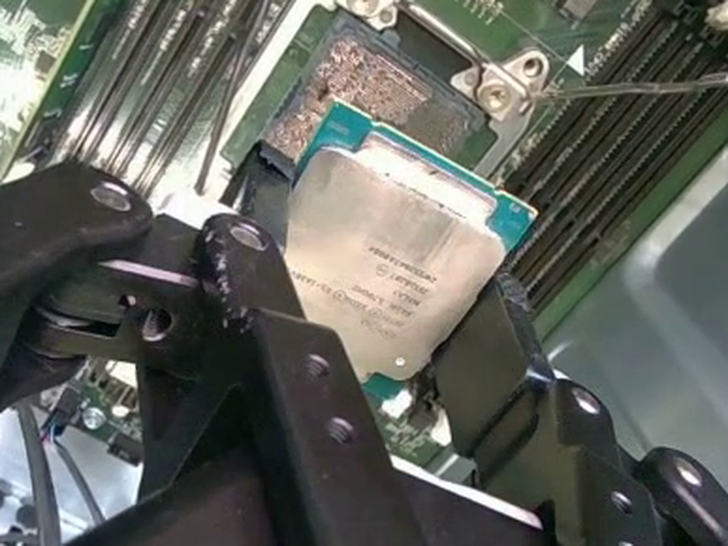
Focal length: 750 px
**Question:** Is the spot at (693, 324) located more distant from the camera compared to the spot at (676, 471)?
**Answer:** yes

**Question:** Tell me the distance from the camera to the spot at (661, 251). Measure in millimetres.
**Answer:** 237 mm

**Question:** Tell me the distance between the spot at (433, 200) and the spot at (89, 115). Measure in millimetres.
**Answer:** 122 mm

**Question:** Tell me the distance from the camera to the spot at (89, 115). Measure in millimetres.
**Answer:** 214 mm

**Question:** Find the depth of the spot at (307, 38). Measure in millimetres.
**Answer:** 211 mm

